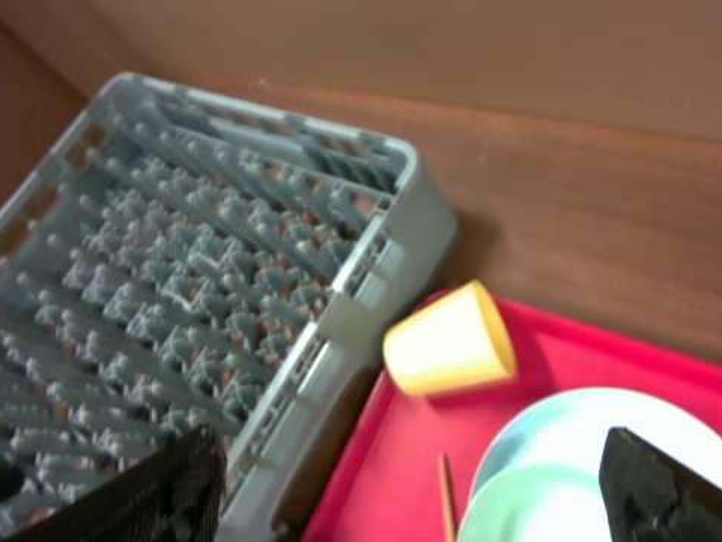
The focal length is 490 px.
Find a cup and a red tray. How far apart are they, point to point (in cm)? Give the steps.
Cup: pixel (448, 348), depth ~ 34.5 cm
Red tray: pixel (378, 506), depth ~ 37.9 cm
Difference in the image plane ~ 13.9 cm
Depth difference = 37.9 - 34.5 = 3.4 cm
Straight-line distance = sqrt(difference in the image plane**2 + depth difference**2) = sqrt(13.9**2 + 3.4**2) = 14.3 cm
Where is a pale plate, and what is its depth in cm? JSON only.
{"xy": [555, 435], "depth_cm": 35.2}
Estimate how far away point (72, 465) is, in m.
0.452
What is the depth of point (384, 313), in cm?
41.1
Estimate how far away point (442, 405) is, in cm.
39.5
